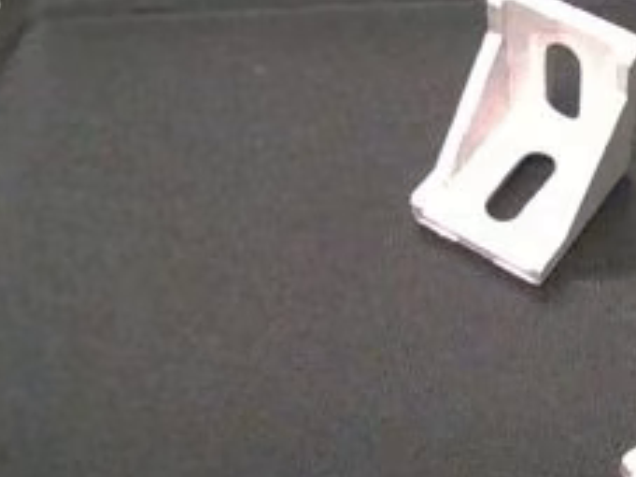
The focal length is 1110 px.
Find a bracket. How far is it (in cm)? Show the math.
Location: (536, 152)
Opposite edges: (491, 259), (583, 12)
Size in the image = sqrt((583 - 491)^2 + (259 - 12)^2) = 264 px
True size: about 5.5 cm
Distance = focal length * true size / size in the image = 1110 * 5.5 / 264 = 23.1 cm
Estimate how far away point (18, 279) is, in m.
0.255
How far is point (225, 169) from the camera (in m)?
0.266
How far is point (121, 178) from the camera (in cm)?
26.6
